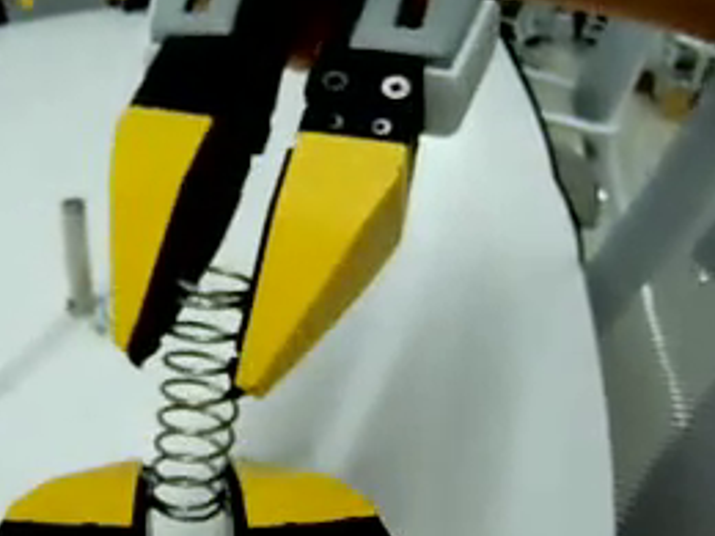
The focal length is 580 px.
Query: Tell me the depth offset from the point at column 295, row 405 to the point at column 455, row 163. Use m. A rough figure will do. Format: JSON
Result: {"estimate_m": 0.29}
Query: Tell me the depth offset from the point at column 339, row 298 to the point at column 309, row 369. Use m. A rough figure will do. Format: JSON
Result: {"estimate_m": 0.15}
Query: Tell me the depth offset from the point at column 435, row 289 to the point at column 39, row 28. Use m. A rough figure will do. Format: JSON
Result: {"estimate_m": 0.72}
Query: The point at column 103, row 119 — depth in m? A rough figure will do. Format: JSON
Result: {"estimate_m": 0.52}
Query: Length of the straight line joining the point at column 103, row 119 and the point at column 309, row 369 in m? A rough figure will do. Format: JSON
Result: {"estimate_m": 0.40}
